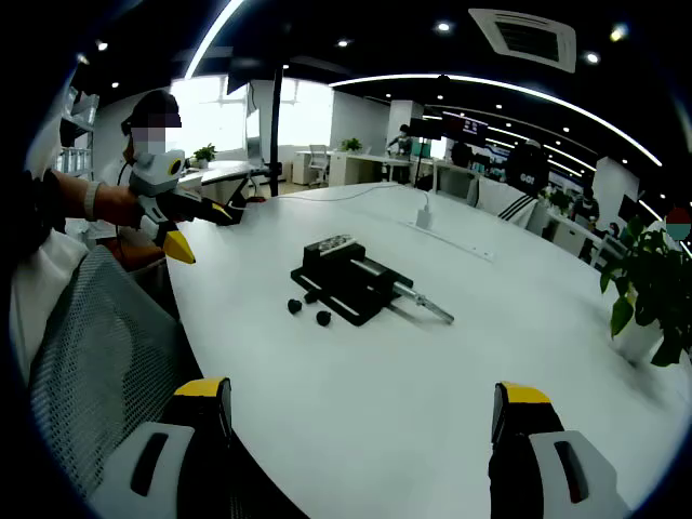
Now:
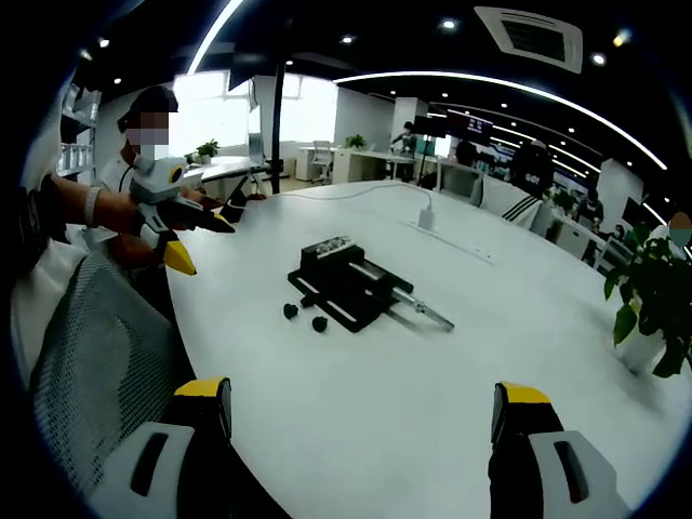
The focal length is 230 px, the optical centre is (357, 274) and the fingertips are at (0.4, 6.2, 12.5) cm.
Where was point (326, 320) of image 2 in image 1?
[330, 314]
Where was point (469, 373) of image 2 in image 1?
[471, 365]
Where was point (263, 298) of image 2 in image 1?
[266, 296]
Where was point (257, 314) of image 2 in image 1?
[261, 310]
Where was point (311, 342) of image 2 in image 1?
[315, 336]
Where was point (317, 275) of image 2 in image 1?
[319, 272]
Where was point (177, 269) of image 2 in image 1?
[177, 259]
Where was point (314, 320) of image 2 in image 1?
[318, 315]
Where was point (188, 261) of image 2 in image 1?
[188, 250]
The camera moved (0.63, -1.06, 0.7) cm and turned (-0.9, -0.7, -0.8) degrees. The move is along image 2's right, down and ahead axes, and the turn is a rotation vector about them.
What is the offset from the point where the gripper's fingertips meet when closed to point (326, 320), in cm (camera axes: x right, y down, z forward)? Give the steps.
Same point in image 1: (330, 314)
Lens distortion: small
Without the rotation = (330, 314) rotated by (0.9, 0.7, 0.8) degrees = (332, 310)
Parallax in y = 310 - 320 = -10 px
Pixels from centre = 310 - 274 = 36 px
Depth = (focal length * move down - pixels from centre * move ahead) / parallax = (230 * (-1.06) - 36 * 0.7) / (-10) = (-243.8 - 25.2) / (-10) = -269 / (-10) = 26.9 cm
Right of the camera = (x - centre x) * depth / focal length = (326 - 357) * 26.9 / 230 = -3.6 cm
Down from the camera = (y - centre y) * depth / focal length = (320 - 274) * 26.9 / 230 = 5.4 cm
Offset = (right, down, depth) - fingertips = (-3.6, 5.4, 26.9) - (0.4, 6.2, 12.5) = (-4.0, -0.8, 14.4) cm
If I closed now, would that point be between the fingertips? no
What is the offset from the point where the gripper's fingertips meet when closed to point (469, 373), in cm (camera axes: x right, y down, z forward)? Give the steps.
Same point in image 1: (471, 365)
Lens distortion: too large to triangulate
Depth: about 22.8 cm
Right of the camera: about 13.1 cm
Down from the camera: about 11.6 cm
Offset = (right, down, depth) - fingertips = (13.1, 11.6, 22.8) - (0.4, 6.2, 12.5) = (12.7, 5.4, 10.3) cm
If I closed now, would that point be between the fingertips? no
